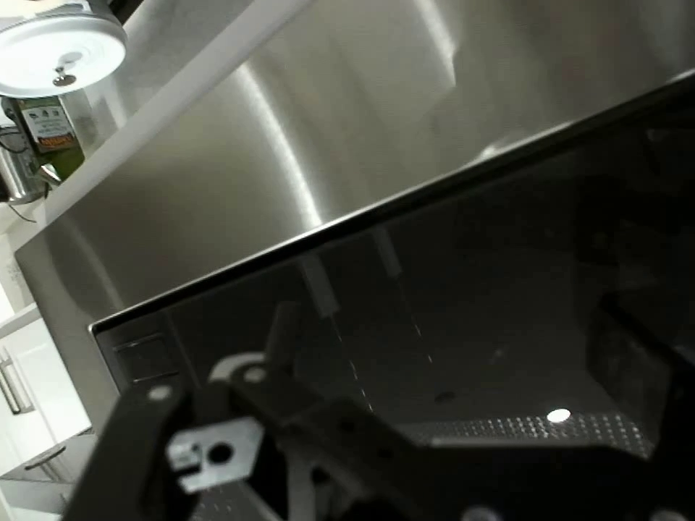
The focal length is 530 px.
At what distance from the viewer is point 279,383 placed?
0.112m

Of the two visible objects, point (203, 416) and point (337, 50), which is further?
point (337, 50)

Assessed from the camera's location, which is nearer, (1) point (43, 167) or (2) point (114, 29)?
(2) point (114, 29)

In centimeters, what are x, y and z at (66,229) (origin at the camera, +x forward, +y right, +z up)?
(34.7, -18.3, 2.1)

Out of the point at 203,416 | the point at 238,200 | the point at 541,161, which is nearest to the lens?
the point at 203,416

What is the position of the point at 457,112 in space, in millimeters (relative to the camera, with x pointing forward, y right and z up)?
(168, 35, 47)

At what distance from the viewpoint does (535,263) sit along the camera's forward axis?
168 mm

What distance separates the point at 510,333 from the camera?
0.590 ft

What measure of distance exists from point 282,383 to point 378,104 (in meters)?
0.110

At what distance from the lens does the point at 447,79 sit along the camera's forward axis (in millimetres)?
167

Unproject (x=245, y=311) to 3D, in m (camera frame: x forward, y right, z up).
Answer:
(0.260, -0.050, -0.025)

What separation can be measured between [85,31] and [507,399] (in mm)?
873

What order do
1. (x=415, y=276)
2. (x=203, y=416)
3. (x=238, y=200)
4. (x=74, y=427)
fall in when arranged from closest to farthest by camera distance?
(x=203, y=416) → (x=415, y=276) → (x=238, y=200) → (x=74, y=427)

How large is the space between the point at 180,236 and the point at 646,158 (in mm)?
212

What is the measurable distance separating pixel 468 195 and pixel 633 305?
58mm

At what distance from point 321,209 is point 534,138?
87 mm

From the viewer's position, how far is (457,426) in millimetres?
204

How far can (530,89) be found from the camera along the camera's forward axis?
0.503ft

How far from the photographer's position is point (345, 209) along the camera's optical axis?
0.206 m

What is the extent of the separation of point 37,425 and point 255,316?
1.435 m

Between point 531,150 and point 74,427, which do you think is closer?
point 531,150

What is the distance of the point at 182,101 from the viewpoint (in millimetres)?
260

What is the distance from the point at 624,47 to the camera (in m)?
0.137
